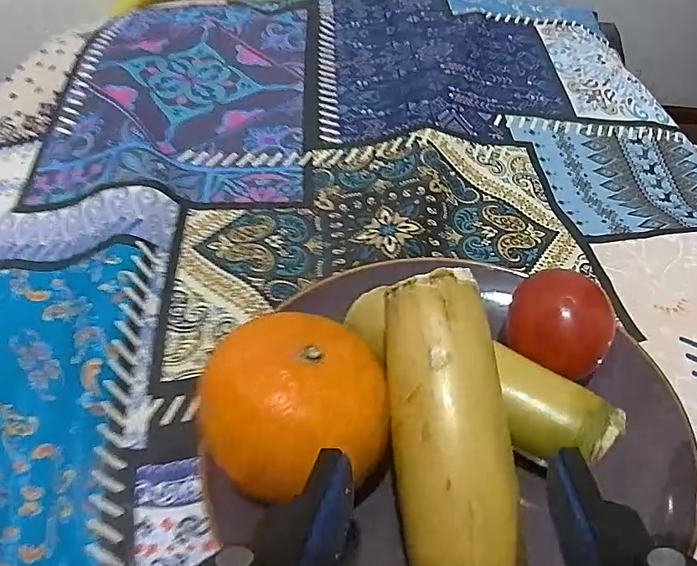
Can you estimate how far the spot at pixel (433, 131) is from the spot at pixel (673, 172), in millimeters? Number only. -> 207
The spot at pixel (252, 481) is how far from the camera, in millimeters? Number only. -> 149
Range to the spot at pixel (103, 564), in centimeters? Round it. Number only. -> 15
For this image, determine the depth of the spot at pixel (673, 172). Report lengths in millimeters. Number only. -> 354
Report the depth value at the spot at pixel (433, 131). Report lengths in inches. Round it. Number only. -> 13
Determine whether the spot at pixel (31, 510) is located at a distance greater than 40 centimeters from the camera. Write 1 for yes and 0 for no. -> 0
